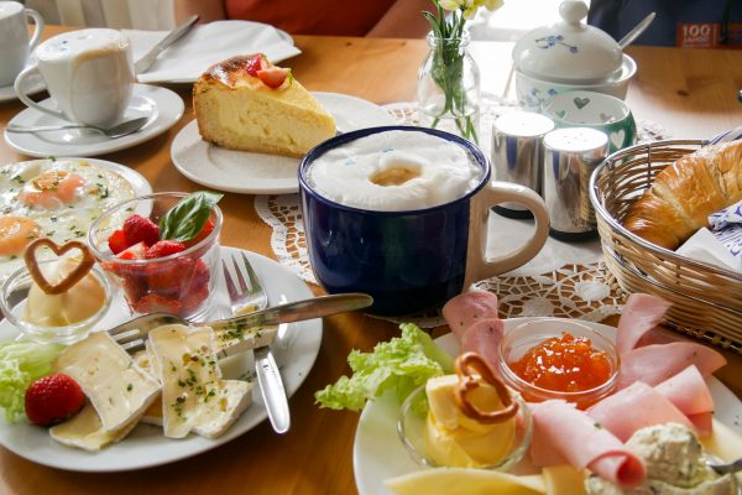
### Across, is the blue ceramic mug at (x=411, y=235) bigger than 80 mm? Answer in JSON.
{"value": true}

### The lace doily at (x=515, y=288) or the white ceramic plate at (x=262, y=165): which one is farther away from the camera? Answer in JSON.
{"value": "white ceramic plate"}

